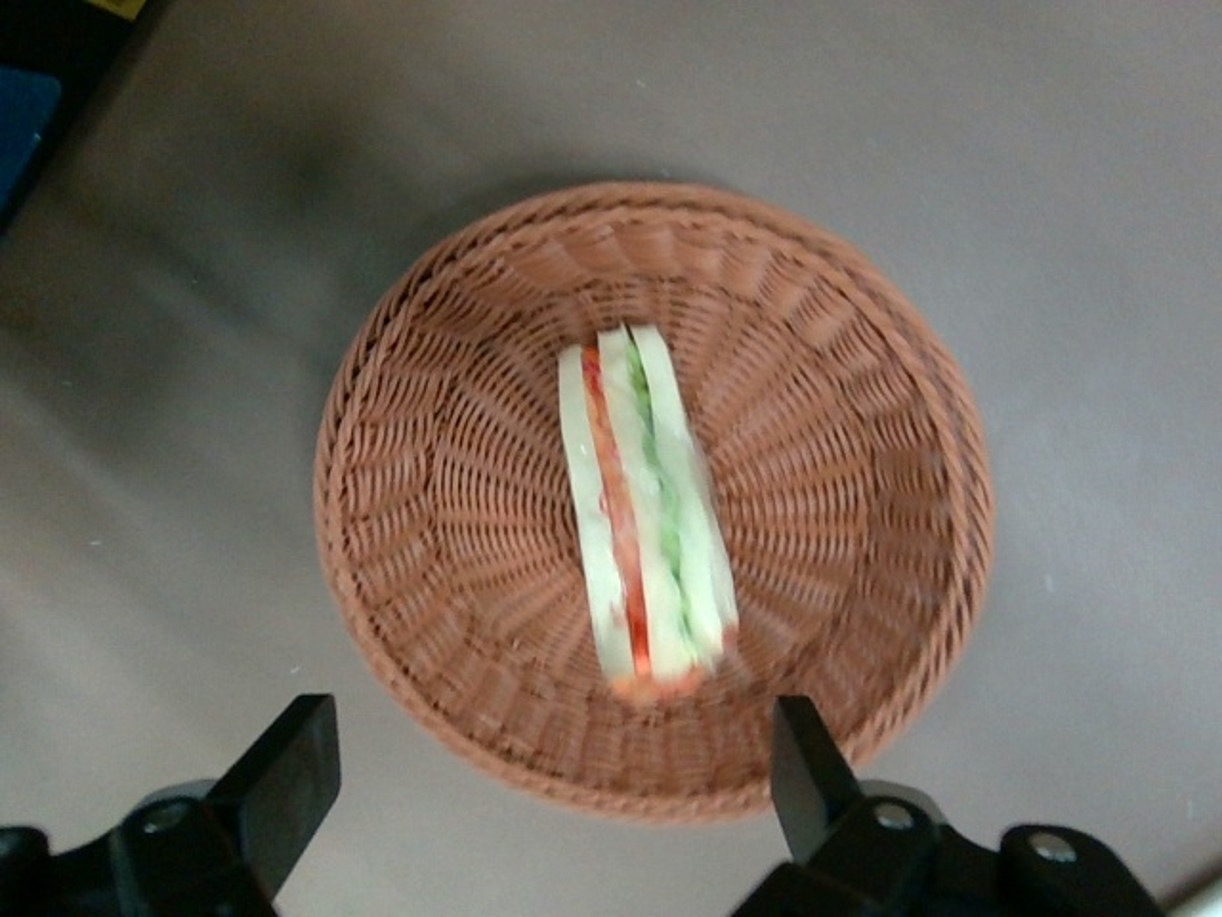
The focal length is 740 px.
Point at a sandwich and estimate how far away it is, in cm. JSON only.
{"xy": [644, 514], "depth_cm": 27.8}
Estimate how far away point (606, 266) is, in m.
0.324
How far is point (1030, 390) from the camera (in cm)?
33.2
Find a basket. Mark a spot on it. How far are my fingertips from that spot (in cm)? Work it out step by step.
Where the fingertips would meet: at (561, 705), depth ≈ 16.3 cm
Basket: at (422, 574), depth ≈ 38.0 cm
Ahead = object depth - fingertip depth = 38.0 - 16.3 = 21.7 cm
Right of the fingertips ≈ -8.7 cm
Down from the fingertips ≈ 0.2 cm
Total distance = √(ahead² + right² + down²) = √(21.7² + (-8.7)² + 0.2²) = 23.4 cm
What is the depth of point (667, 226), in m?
0.291
